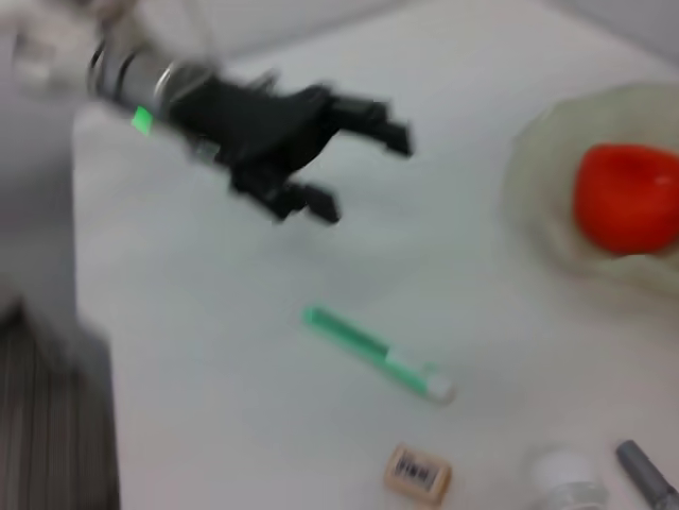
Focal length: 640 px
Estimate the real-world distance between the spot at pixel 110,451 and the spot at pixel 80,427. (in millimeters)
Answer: About 113 mm, straight-line.
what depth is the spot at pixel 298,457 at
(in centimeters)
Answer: Approximately 38.1 cm.
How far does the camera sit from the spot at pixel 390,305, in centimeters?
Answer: It's roughly 45.8 cm from the lens.
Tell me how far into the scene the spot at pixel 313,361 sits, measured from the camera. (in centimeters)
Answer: I'd estimate 43.2 cm.
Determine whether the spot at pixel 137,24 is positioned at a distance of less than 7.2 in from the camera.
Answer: no
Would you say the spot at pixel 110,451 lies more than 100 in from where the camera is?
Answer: no
